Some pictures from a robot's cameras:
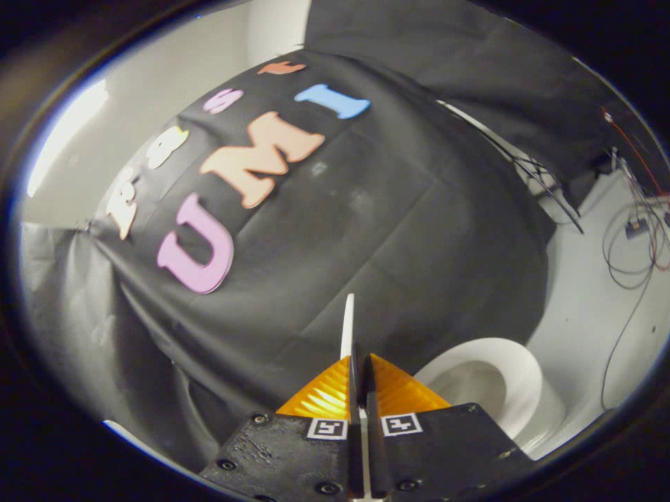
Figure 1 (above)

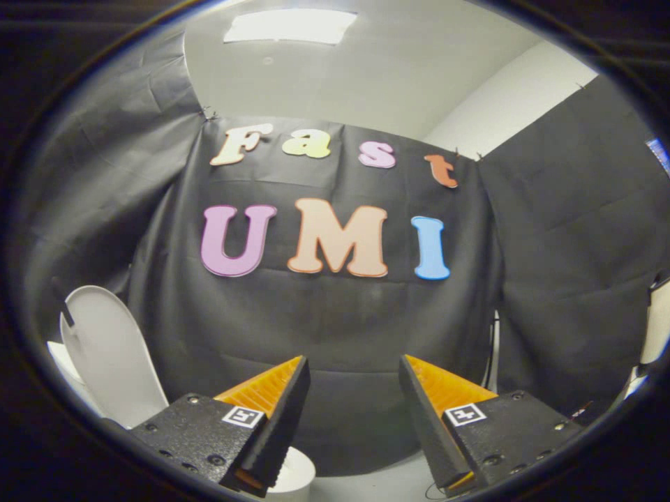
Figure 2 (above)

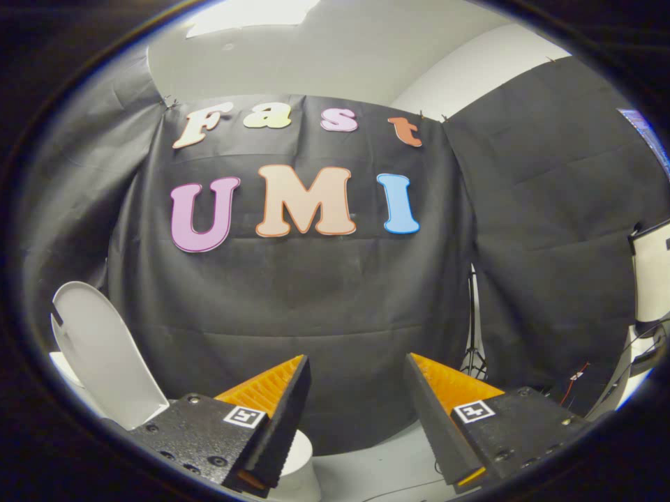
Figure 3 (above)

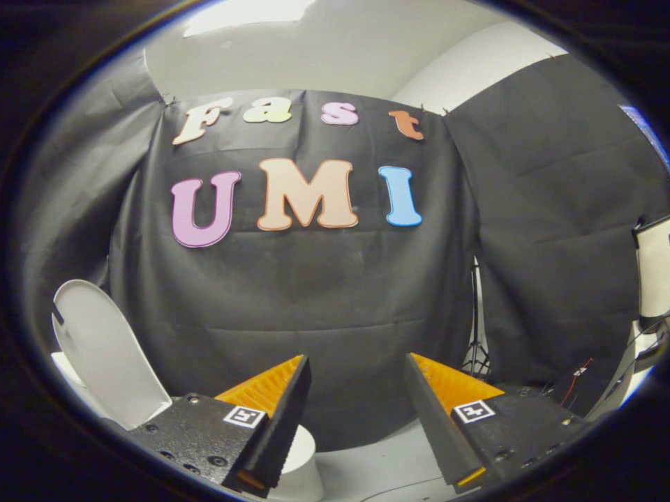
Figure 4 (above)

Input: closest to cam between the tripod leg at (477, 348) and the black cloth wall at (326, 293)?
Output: The black cloth wall is the nearer one.
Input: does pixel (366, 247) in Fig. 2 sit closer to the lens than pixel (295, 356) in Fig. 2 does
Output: no
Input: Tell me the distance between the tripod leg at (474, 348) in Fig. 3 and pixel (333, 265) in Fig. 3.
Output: About 933 mm.
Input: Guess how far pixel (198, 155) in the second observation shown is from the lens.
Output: About 790 mm.
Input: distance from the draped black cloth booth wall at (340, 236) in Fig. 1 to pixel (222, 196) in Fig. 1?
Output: Around 380 mm.
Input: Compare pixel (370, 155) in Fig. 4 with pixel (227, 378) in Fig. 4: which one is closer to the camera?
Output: Pixel (227, 378) in Fig. 4 is in front.
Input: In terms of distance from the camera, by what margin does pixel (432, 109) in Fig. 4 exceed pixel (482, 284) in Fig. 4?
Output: About 468 mm.
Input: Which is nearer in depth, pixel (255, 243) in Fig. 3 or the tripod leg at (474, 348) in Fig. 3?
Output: Going with pixel (255, 243) in Fig. 3.
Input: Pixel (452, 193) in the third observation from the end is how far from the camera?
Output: Its depth is about 964 mm.
